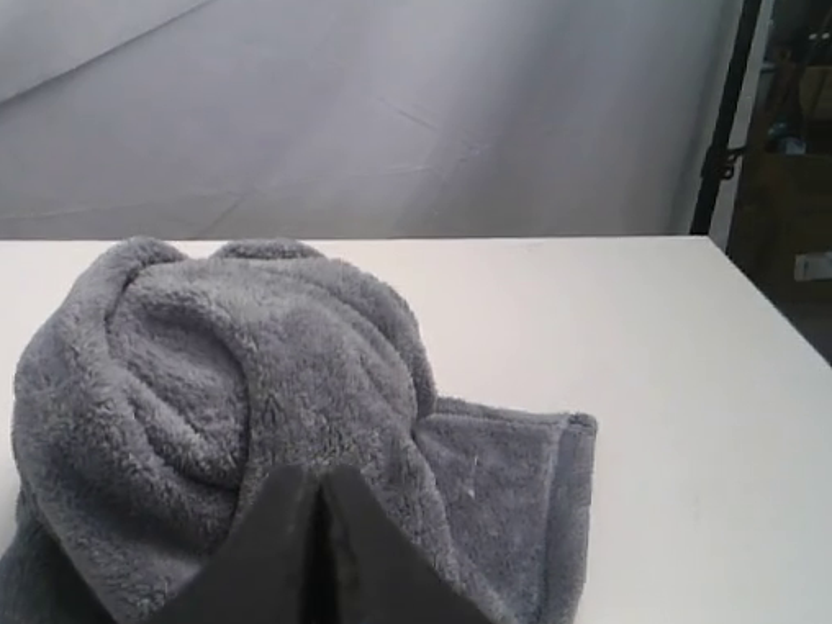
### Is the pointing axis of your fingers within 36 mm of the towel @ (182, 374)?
nope

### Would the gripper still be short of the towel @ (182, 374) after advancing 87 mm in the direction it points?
yep

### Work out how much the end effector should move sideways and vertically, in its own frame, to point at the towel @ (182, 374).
50 mm to the left, then 55 mm down

